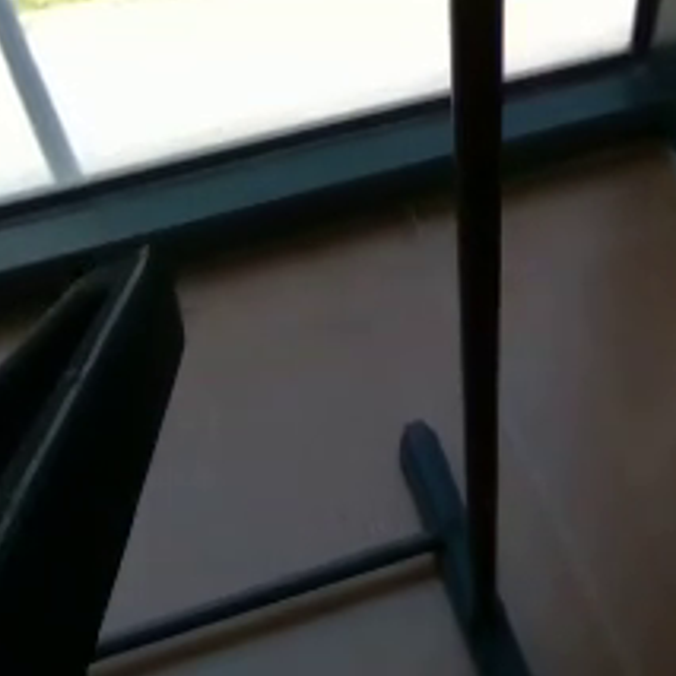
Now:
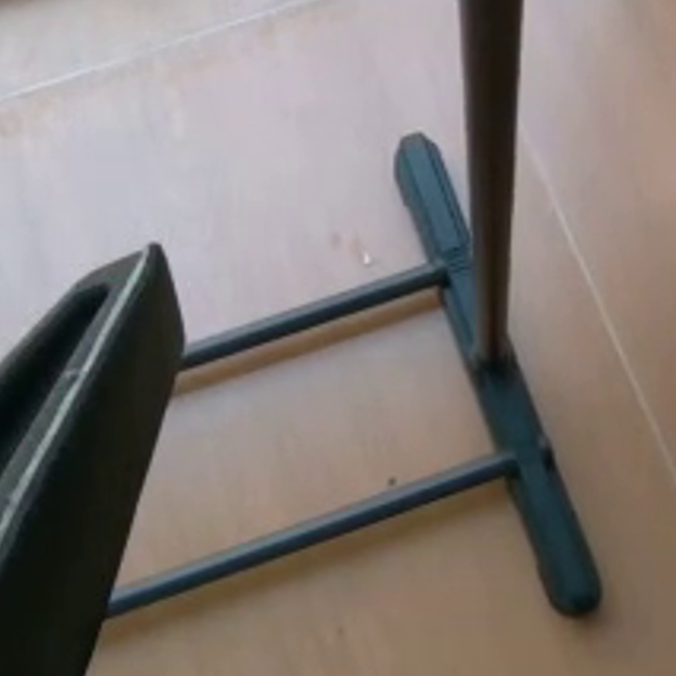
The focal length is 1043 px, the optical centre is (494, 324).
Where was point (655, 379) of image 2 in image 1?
[638, 641]
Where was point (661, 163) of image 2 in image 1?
[631, 453]
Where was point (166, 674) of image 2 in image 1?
out of view
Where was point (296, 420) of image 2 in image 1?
out of view
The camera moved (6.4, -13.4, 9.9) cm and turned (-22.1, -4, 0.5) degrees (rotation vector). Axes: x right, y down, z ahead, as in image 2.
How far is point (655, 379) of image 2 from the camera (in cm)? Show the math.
In image 1: (638, 641)
Lens distortion: small
With the camera's turn undone = (638, 641) rotated by (22.1, 4, -0.5) degrees = (708, 229)
Parallax in y = 229 − 379 = -150 px
Pixels from centre = 229 − 324 = -95 px
Depth = (focal length × move down − pixels from centre × move ahead) / parallax = (1043 × (-13.4) − (-95) × 9.9) / (-150) = (-13976.2 − (-940.5)) / (-150) = -13035.7 / (-150) = 86.9 cm
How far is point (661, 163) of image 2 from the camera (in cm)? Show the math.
In image 1: (631, 453)
Lens distortion: small
With the camera's turn undone = (631, 453) rotated by (22.1, 4, -0.5) degrees = (711, 41)
Parallax in y = 41 − 163 = -122 px
Pixels from centre = 41 − 324 = -283 px
Depth = (focal length × move down − pixels from centre × move ahead) / parallax = (1043 × (-13.4) − (-283) × 9.9) / (-122) = (-13976.2 − (-2801.7)) / (-122) = -11174.5 / (-122) = 91.6 cm
